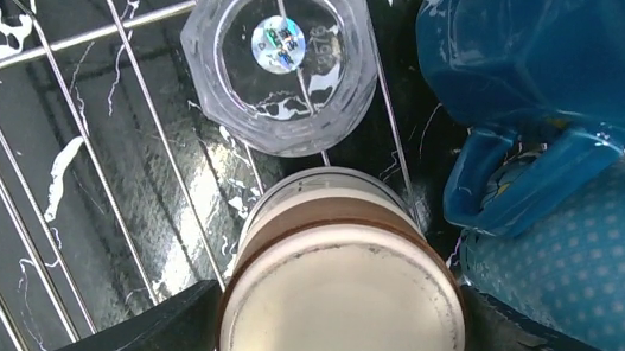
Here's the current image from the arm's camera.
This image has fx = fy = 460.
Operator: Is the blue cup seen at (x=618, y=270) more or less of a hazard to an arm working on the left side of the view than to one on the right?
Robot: less
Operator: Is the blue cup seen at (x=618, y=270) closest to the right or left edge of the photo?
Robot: right
